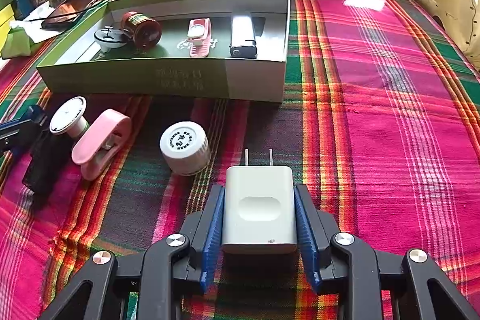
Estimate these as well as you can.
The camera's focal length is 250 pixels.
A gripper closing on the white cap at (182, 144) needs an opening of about 1.0 inches.
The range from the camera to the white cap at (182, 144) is 5.2 inches.
